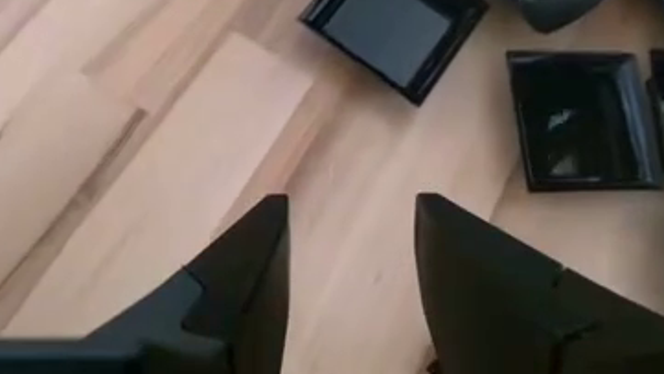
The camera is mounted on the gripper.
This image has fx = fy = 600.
To line the gripper up with the thin glossy black mini plate at (394, 11), it should move 1.2 inches right and 0.4 inches up.
Distance from the claw tips to the black square plate at (582, 113) is estimated at 7.3 inches.
The thin glossy black mini plate at (394, 11) appears at a camera distance of 10.4 inches.
